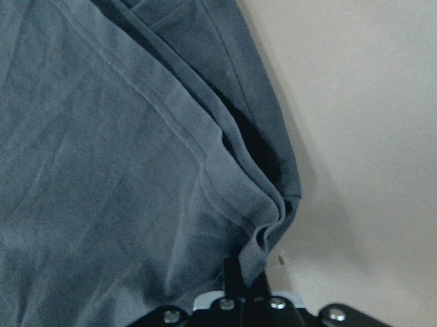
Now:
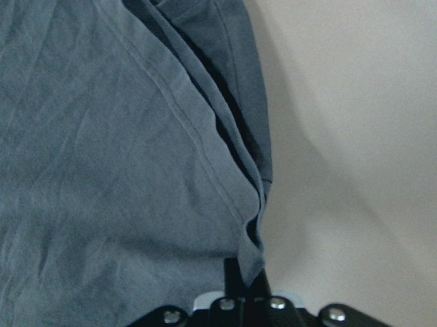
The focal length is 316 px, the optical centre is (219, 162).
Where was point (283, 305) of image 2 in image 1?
on the gripper
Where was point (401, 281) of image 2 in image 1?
out of view
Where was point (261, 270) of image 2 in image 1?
on the gripper
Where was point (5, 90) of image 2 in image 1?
out of view
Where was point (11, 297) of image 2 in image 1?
out of view
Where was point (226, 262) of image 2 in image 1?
on the gripper
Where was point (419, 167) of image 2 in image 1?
out of view
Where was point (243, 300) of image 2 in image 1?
on the gripper
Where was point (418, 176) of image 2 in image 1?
out of view
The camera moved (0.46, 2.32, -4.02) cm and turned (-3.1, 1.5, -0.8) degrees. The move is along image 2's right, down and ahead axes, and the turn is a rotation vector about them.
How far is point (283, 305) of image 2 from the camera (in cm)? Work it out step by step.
In image 1: it moves with the camera, so can't triangulate
Estimated depth: about 10.6 cm
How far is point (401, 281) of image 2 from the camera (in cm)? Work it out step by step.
In image 1: out of view, so can't triangulate
Estimated depth: about 17.2 cm
